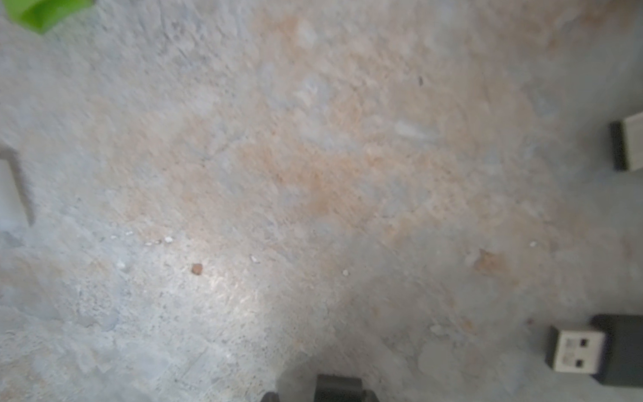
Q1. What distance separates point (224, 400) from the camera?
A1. Estimated at 9.5 cm.

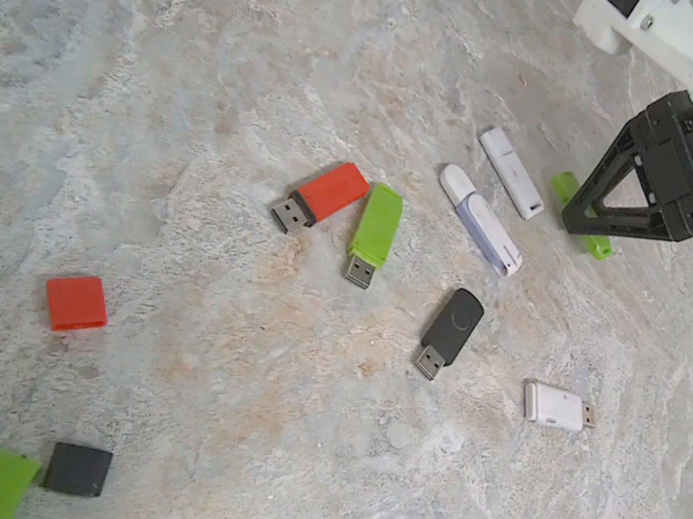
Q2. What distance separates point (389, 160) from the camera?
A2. Estimated at 32.6 cm.

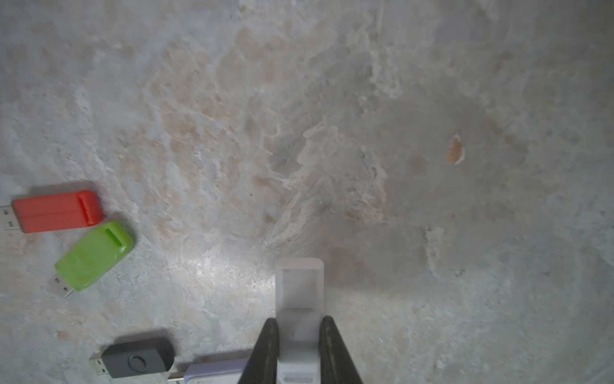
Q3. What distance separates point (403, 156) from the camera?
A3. Estimated at 9.9 cm.

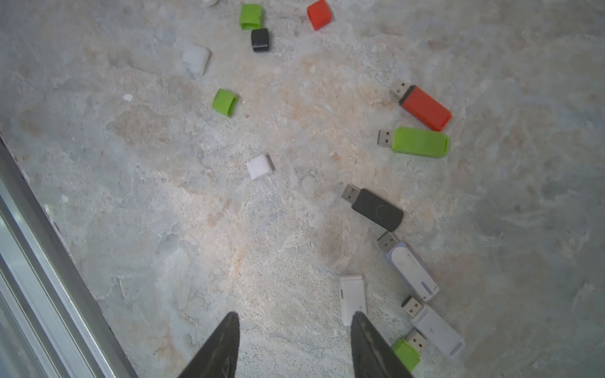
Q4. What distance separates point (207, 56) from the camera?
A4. Estimated at 20.0 cm.

